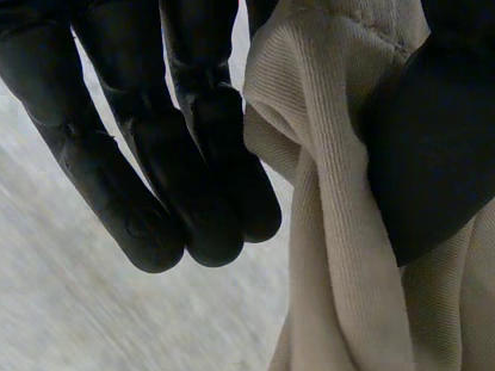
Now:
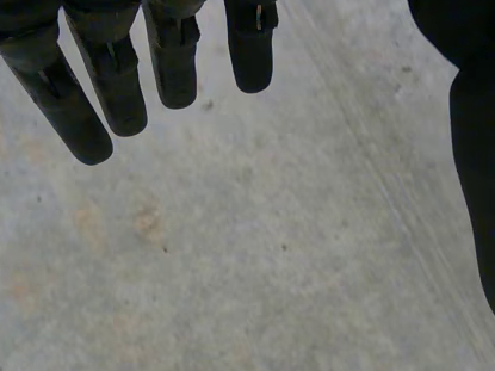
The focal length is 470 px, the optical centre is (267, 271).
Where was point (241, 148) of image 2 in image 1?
out of view
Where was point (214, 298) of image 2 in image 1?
out of view
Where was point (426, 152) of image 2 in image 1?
[128, 285]
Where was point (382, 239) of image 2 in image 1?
[102, 366]
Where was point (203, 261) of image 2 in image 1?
out of view
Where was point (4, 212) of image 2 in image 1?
out of view
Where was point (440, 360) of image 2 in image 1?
out of view
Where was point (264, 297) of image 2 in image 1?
out of view
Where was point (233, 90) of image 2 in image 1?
out of view
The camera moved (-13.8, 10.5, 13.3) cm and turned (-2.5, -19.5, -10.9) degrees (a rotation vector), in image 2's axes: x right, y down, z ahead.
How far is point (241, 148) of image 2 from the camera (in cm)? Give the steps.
Match in image 1: out of view, so can't triangulate
Depth by eye ≈ 49.5 cm
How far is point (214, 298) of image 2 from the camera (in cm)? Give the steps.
Match in image 1: out of view, so can't triangulate
Depth by eye ≈ 48.2 cm
